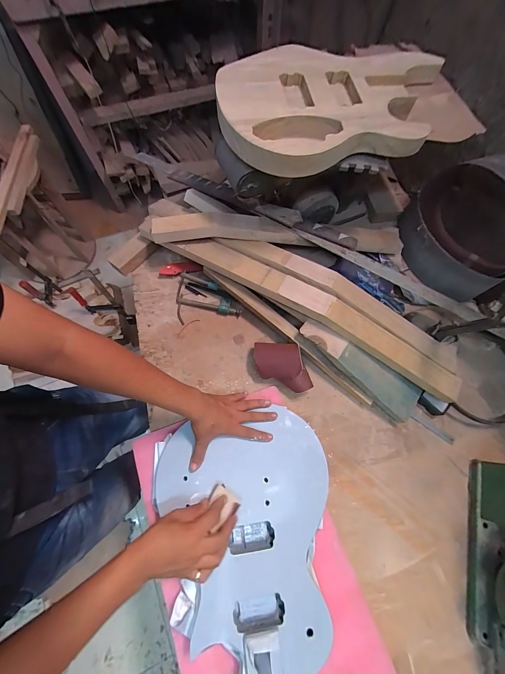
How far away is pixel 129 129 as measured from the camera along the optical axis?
135.8cm

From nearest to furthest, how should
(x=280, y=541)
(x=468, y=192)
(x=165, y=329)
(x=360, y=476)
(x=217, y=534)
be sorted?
(x=217, y=534), (x=280, y=541), (x=360, y=476), (x=165, y=329), (x=468, y=192)

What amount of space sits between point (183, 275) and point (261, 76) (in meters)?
0.431

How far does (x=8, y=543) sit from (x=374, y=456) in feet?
2.069

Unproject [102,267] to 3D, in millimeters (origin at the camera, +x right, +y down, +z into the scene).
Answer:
(-867, -403, 1496)

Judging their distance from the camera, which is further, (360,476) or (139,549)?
(360,476)

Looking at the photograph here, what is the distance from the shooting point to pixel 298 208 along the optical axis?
0.667 m

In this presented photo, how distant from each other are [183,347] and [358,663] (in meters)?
0.665

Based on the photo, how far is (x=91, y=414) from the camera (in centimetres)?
54.5

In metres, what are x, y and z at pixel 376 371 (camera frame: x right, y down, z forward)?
(0.278, 0.077, 0.580)

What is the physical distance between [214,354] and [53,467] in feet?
1.172

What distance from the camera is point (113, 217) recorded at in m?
1.624

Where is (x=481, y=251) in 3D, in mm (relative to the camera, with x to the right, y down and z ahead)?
(650, -244, 736)

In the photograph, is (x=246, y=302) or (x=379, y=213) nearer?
(x=246, y=302)

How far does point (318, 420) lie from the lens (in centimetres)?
58.4

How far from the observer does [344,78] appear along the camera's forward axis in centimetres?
52.6

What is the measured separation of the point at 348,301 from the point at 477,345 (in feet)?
1.255

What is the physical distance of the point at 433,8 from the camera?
602 mm

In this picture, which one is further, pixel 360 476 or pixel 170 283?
pixel 170 283

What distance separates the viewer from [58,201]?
4.914ft

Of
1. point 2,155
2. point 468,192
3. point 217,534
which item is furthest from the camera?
point 2,155

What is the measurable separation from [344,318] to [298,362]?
141 mm

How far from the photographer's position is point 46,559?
412mm
